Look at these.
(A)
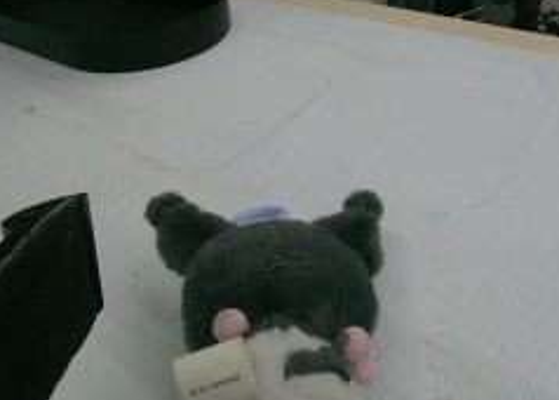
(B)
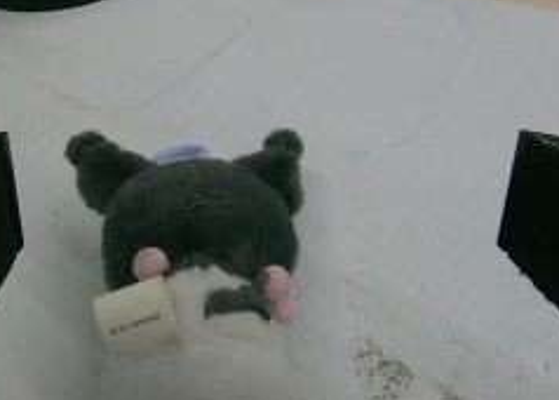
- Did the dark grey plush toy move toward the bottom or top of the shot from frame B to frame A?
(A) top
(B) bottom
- (B)
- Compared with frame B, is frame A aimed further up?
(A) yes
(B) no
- (A)
